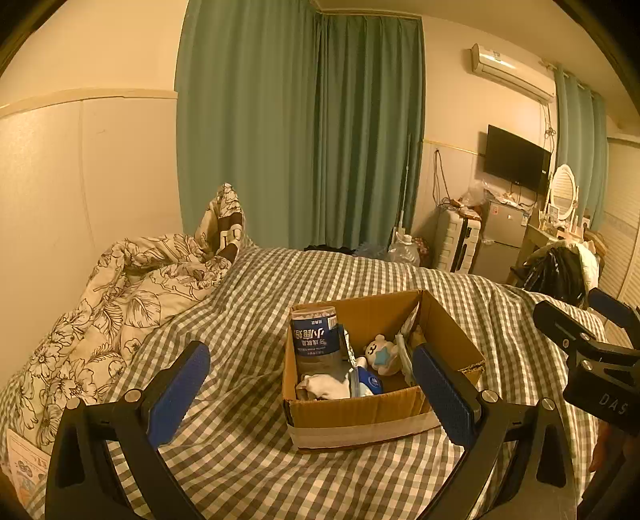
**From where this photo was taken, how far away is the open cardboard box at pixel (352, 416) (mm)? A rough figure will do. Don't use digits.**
Two hundred two millimetres

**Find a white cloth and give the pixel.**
(324, 386)

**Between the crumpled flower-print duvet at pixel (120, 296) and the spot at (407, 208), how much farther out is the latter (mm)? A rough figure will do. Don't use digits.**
One thousand six hundred twenty-nine millimetres

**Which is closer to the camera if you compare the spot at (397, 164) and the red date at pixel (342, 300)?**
Not in frame

